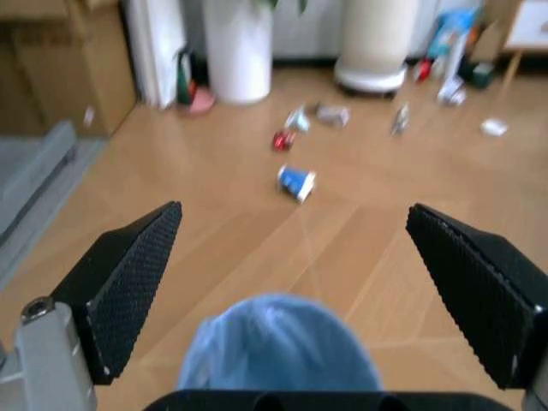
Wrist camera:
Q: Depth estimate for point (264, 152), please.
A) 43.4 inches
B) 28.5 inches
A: A
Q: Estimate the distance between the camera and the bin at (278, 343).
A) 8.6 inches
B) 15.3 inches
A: B
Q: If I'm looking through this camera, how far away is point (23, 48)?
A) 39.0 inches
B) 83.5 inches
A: A
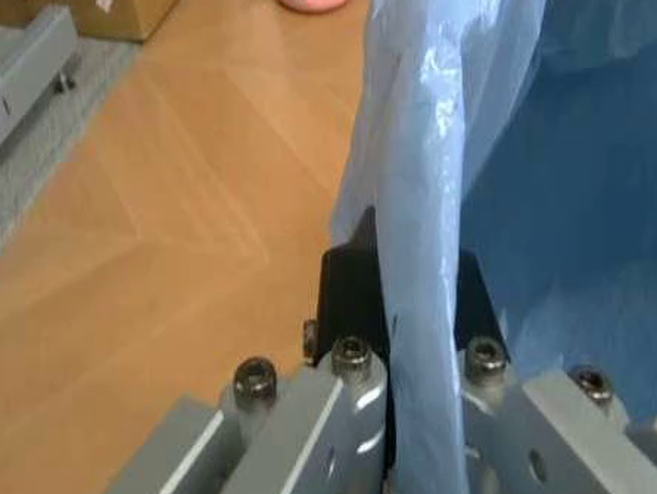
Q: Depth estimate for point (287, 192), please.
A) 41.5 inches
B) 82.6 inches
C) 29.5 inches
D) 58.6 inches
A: C
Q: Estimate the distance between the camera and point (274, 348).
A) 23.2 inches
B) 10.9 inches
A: A
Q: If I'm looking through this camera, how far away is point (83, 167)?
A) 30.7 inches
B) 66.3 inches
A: A
